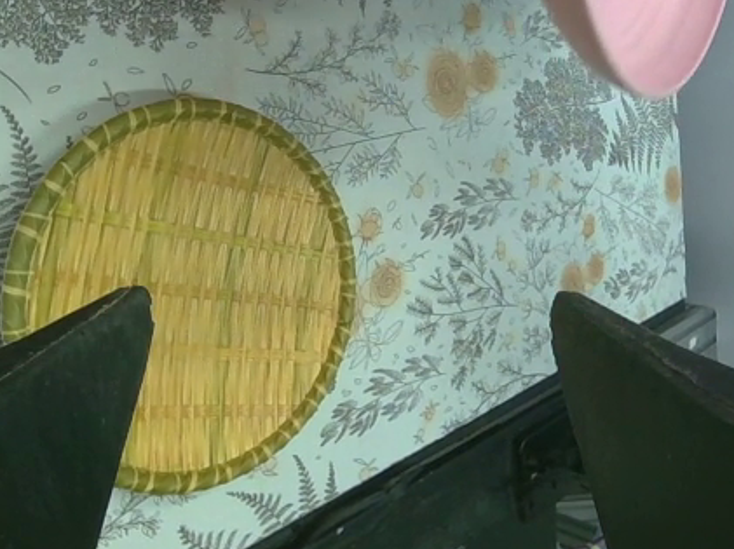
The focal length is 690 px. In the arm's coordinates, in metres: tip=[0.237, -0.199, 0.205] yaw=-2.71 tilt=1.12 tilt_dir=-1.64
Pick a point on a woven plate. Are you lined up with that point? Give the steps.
Woven plate: pixel (189, 199)
Going straight down, the gripper lands at: (52, 276)
Error right in the picture ≈ 0.062 m
Error up in the picture ≈ 0.034 m
Picture right, in the arm's axes = (cos(yaw), sin(yaw)) = (cos(-2.71), sin(-2.71)) = (-0.908, -0.418)
Picture up, in the arm's axes = (-sin(yaw), cos(yaw)) = (0.418, -0.908)
Move = error right × picture right + error up × picture up = 0.062 × (-0.908, -0.418) + 0.034 × (0.418, -0.908) = (-0.042, -0.057) m
Goal = tip + move = (0.237, -0.199) + (-0.042, -0.057) = (0.195, -0.256) m
Distance to move = √((-0.042)² + (-0.057)²) = 0.071 m
Lined up (within 0.02 m)? 0.071 ≥ 0.02, so no
